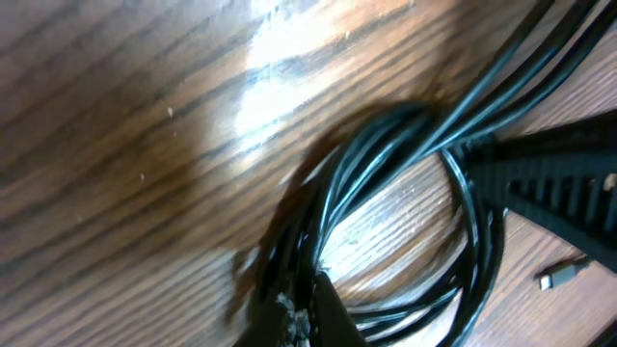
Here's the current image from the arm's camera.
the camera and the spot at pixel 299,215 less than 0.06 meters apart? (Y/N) N
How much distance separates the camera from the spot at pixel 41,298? 8.6 centimeters
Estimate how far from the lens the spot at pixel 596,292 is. 24.8 centimeters
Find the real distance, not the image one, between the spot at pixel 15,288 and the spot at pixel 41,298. 0.7 centimeters
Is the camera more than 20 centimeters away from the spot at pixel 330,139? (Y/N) N
